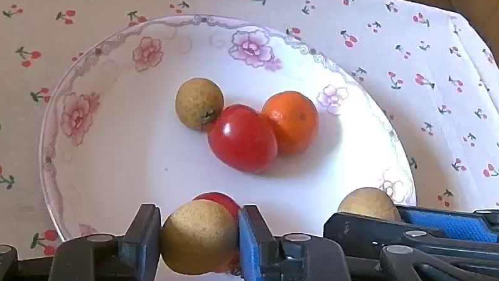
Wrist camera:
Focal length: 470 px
**Question:** If the red tomato @ (241, 136) were put where the small rough-skinned fruit @ (199, 232) is and the small rough-skinned fruit @ (199, 232) where the red tomato @ (241, 136) is, would the small rough-skinned fruit @ (199, 232) be moving toward the camera?
**Answer:** No

**Question:** For a loop over y counting down from height-1 in top-left-origin pixel coordinates, which is reached first, the small rough-skinned fruit @ (199, 232) or the little brownish round fruit @ (199, 99)?
**Answer:** The small rough-skinned fruit

**Question:** Which wording, farther from or closer to, turns 'the small rough-skinned fruit @ (199, 232) is ___ the lens than the little brownish round fruit @ (199, 99)' into an incorrect statement?
**Answer:** Farther from

